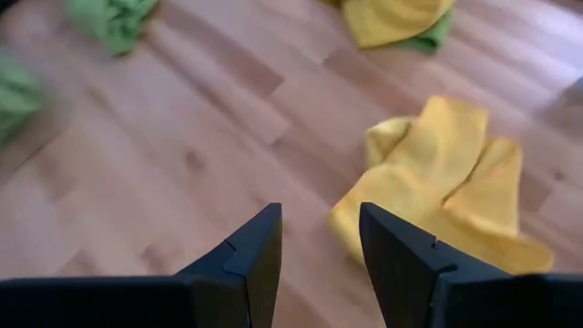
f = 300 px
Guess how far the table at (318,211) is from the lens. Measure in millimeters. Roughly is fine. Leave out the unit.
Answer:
319
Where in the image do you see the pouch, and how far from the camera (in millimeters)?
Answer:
no pouch visible
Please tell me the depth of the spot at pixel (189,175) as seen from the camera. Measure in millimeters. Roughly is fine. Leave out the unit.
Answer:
348
